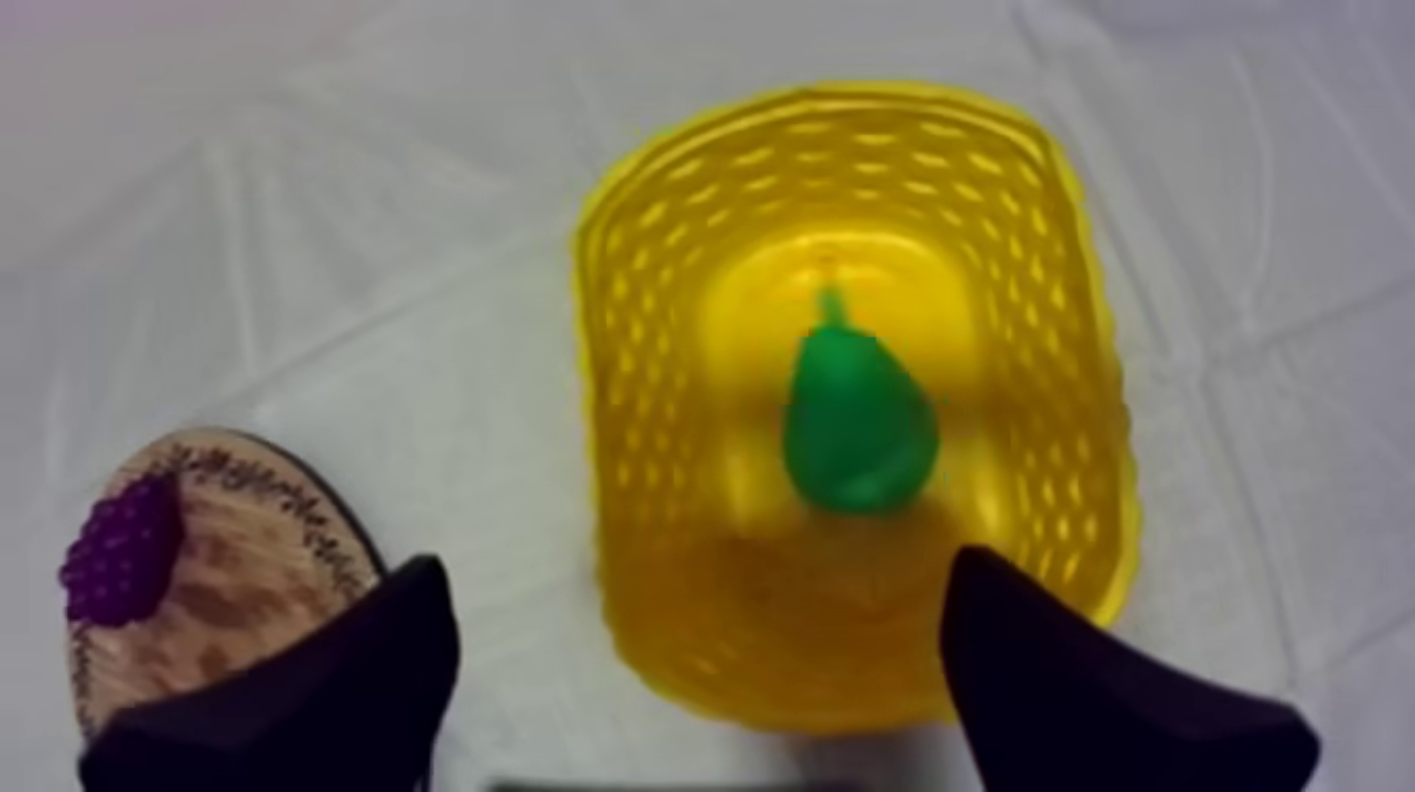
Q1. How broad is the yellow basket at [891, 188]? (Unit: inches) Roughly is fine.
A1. 7 inches

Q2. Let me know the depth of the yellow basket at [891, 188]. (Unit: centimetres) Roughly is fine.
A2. 34 centimetres

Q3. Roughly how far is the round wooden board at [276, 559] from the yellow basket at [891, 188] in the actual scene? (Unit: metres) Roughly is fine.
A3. 0.36 metres

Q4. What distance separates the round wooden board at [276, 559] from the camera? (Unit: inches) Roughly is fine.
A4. 15 inches

